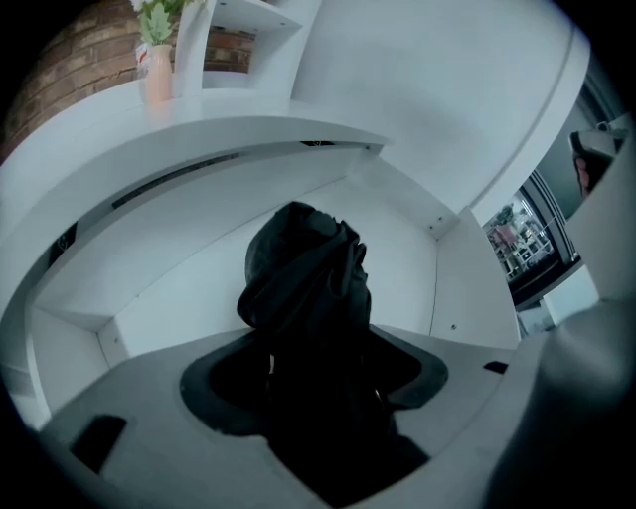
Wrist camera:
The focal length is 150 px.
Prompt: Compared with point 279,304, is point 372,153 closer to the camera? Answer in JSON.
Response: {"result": false}

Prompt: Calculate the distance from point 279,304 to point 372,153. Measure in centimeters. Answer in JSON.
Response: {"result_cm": 40.4}

